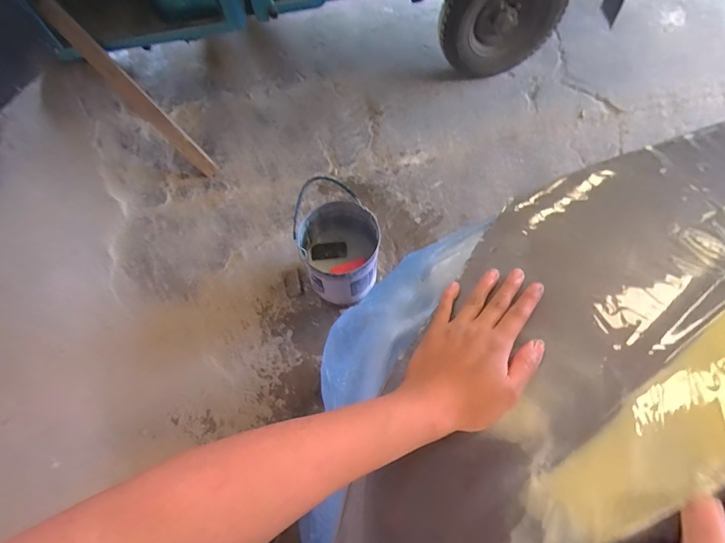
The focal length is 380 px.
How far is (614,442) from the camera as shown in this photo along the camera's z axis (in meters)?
0.336

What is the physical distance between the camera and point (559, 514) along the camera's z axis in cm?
32.3

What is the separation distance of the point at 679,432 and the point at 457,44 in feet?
6.566

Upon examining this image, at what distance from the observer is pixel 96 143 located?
205.3 cm

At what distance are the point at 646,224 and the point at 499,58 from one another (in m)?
1.895

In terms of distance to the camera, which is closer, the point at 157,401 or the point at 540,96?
the point at 157,401

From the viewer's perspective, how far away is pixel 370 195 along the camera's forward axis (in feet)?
5.757

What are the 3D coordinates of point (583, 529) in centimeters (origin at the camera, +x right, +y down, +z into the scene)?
(18.5, 21.7, 31.7)

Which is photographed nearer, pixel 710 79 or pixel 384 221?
pixel 384 221

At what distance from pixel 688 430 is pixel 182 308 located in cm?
166.4

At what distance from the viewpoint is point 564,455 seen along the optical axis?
0.339 meters

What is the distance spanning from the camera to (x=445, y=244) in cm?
65.3

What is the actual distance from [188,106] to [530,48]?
1914mm

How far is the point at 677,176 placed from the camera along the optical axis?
47.1cm

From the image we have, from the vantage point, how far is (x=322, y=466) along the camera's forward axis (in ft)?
0.922

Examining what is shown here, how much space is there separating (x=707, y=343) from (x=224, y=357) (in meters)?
1.511

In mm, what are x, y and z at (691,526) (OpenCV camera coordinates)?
(238, 185, 272)

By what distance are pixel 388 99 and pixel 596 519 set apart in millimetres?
2068

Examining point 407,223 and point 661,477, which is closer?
point 661,477

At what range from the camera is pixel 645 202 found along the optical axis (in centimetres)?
45.5

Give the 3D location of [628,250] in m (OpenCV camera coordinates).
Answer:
(0.299, -0.023, 0.424)

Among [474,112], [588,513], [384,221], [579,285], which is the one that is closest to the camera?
[588,513]

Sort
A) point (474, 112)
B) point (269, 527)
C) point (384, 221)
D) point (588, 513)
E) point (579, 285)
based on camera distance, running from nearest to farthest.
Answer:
point (269, 527) < point (588, 513) < point (579, 285) < point (384, 221) < point (474, 112)
